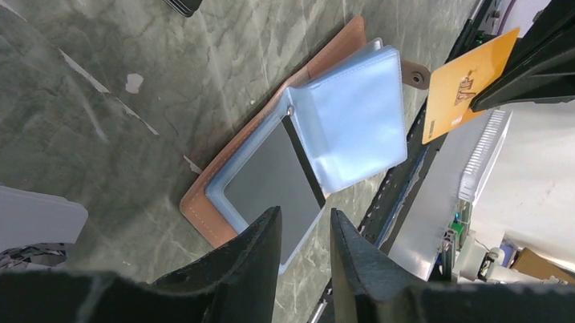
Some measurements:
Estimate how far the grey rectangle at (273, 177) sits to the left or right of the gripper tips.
Just about 19 millimetres left.
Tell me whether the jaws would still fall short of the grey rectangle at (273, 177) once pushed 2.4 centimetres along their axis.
yes
